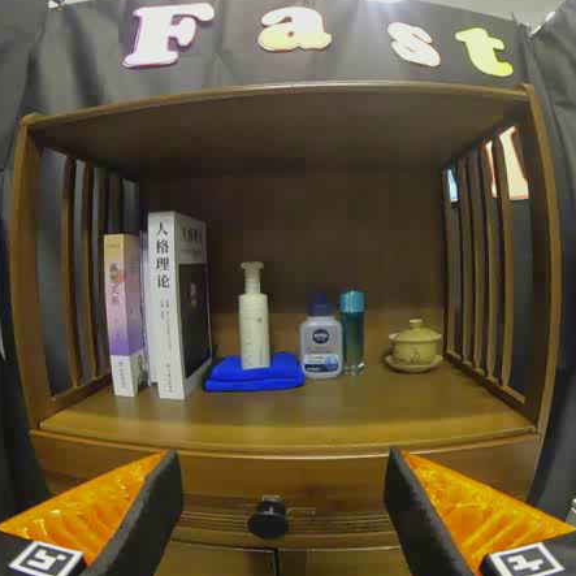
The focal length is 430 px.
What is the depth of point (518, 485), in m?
0.352
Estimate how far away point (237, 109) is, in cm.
40.4
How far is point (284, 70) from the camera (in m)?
0.994
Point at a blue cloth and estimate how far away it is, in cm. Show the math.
Position in the image: (229, 377)
Edges: (206, 377), (299, 368)
Apparent size = √((299 - 206)² + (377 - 368)²) = 93 px
Actual size ≈ 12.6 cm
Depth = focal length · actual size / apparent size = 430 · 12.6 / 93 = 58.3 cm
